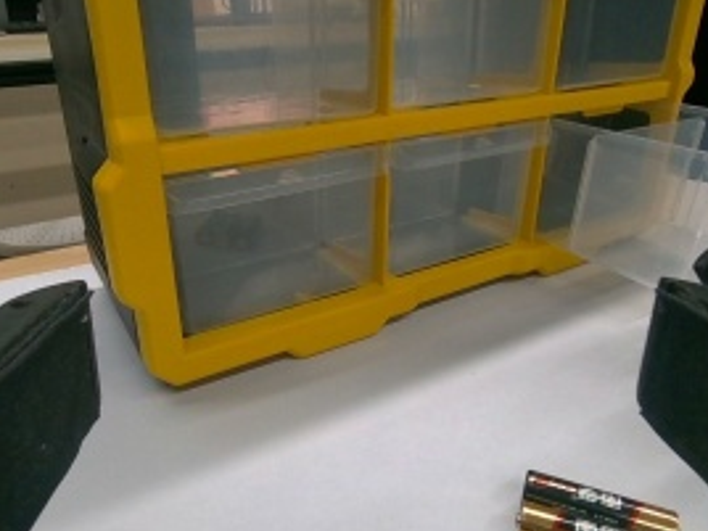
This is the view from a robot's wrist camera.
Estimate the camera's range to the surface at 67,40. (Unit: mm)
253 mm.

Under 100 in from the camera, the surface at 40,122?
Yes.

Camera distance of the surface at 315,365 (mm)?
300 mm.

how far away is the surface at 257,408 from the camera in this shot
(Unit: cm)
26.6 cm.

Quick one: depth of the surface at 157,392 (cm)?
27.4 cm.

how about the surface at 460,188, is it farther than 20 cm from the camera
Yes.

